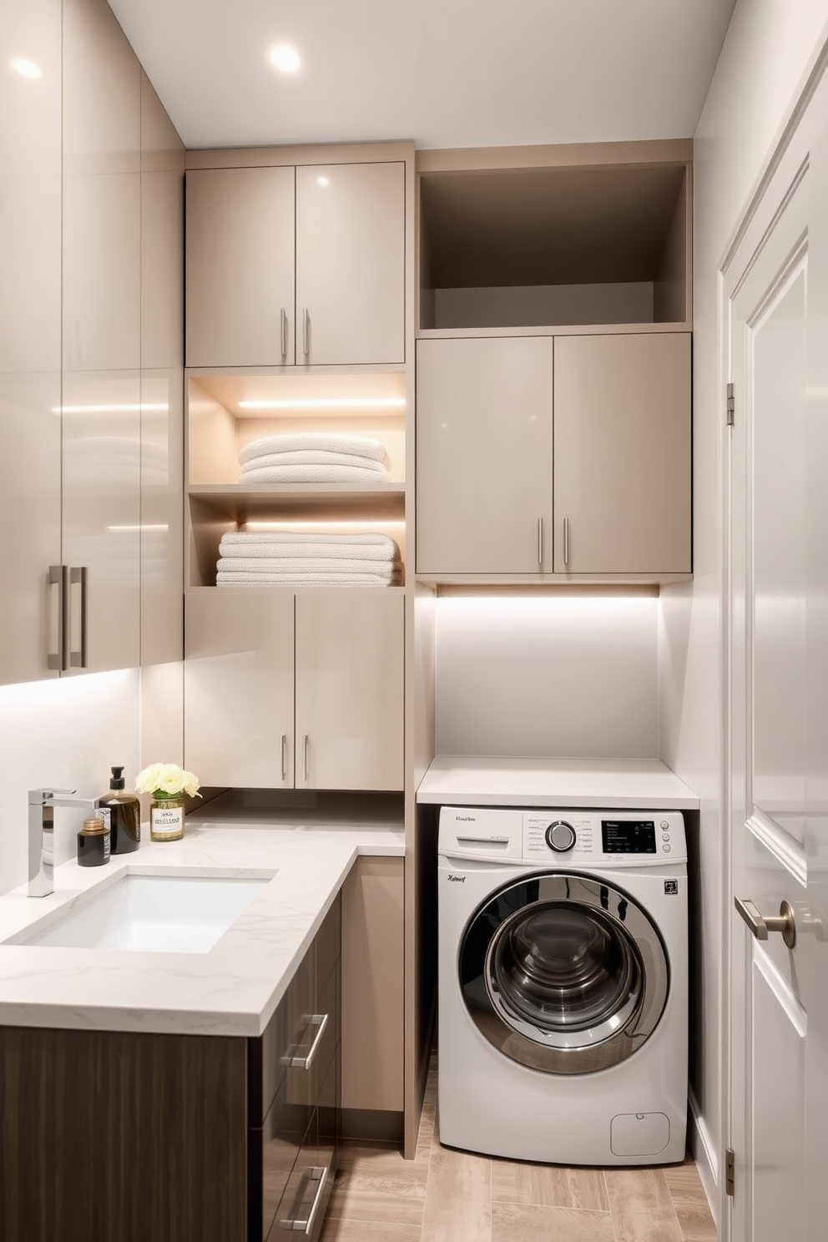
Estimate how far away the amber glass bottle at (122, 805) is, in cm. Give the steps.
Edges: (112, 767), (133, 851)
Actual span ≈ 21.7 cm
Apparent span = √((133 − 112)² + (851 − 767)²) = 87 px
Focal length ≈ 830 px
Depth = focal length × actual span / apparent span = 830 × 21.7 / 87 = 207.0 cm
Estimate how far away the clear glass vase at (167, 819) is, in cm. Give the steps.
Edges: (167, 798), (167, 841)
Actual span ≈ 11.3 cm
Apparent span = 841 − 798 = 43 px
Depth = focal length × actual span / apparent span = 830 × 11.3 / 43 = 218.1 cm
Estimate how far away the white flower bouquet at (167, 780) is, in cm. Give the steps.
Edges: (135, 780), (198, 780)
Actual span ≈ 16.5 cm
Apparent span = 198 − 135 = 63 px
Depth = focal length × actual span / apparent span = 830 × 16.5 / 63 = 217.4 cm
